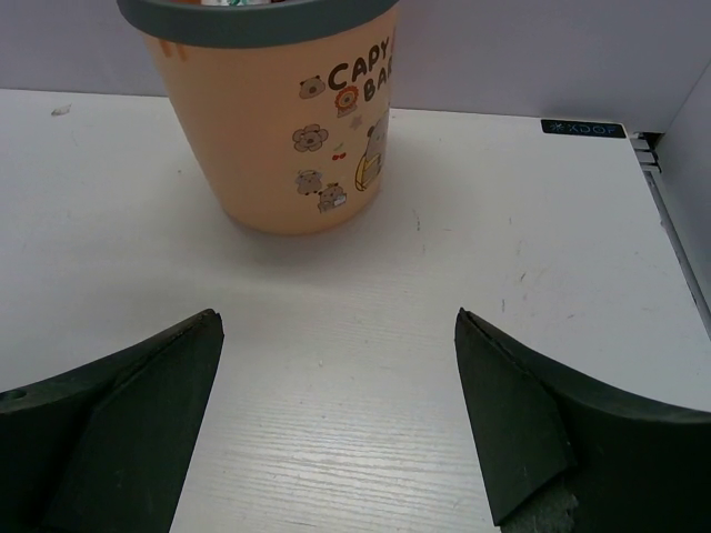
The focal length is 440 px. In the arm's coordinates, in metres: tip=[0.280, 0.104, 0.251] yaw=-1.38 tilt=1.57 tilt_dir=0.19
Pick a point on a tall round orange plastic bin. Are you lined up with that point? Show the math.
Tall round orange plastic bin: at (278, 88)
Where the gripper would land if it went straight down: (361, 488)
Offset right in the picture ≈ -0.056 m
Offset up in the picture ≈ 0.239 m
Picture right, in the arm's axes = (cos(yaw), sin(yaw)) = (cos(-1.38), sin(-1.38)) = (0.190, -0.982)
Picture up, in the arm's axes = (-sin(yaw), cos(yaw)) = (0.982, 0.190)
Move = offset right * picture right + offset up * picture up = -0.056 * (0.190, -0.982) + 0.239 * (0.982, 0.190) = (0.224, 0.100) m
Goal = tip + move = (0.280, 0.104) + (0.224, 0.100) = (0.504, 0.204) m
Length of the move = sqrt(0.224^2 + 0.100^2) = 0.245 m
Lined up (within 0.02 m)? 0.245 >= 0.02, so no
